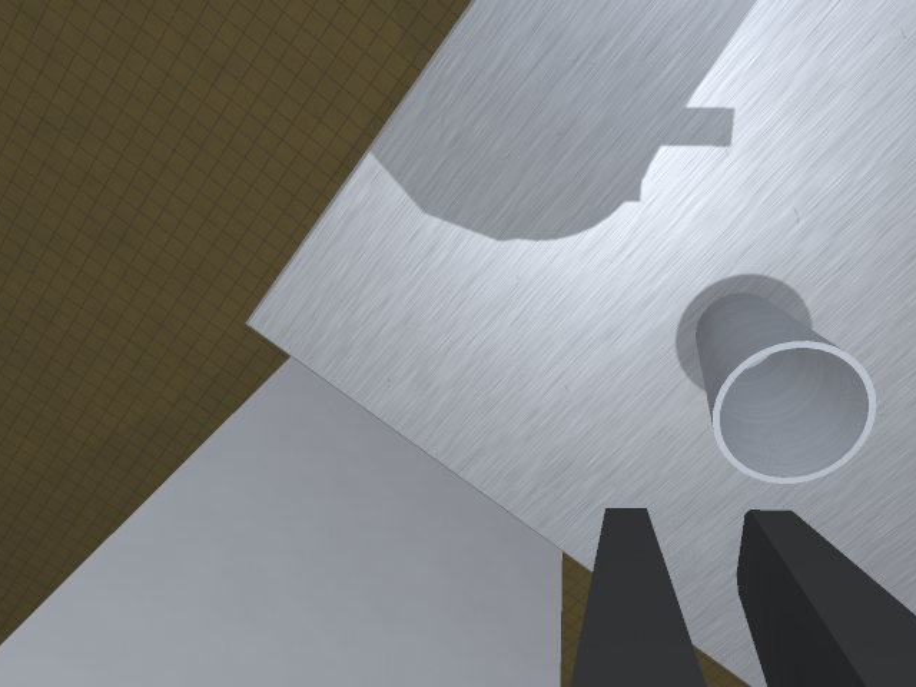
Input: What is the current distance between the fingertips and the cup? Answer in meters. Tell me briefly.
Output: The gap from the gripper tips to the cup is around 0.282 m.
Input: Which side of the fingers is point (693, 367) on, and how far over? Answer in meters. Tell me briefly.
Output: To be in line with point (693, 367), the fingertips should slide 0.068 m to the right.
Input: What's the z-distance of point (693, 367) from the camera? Answer in meters. Tell me briefly.
Output: The camera is separated from point (693, 367) by 0.386 m.
